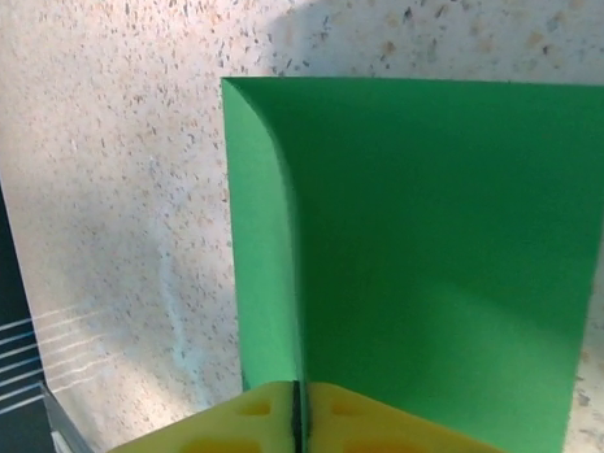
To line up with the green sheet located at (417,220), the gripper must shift right.
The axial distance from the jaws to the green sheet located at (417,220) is 0.7 inches.
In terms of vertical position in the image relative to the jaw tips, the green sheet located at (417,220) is further up.
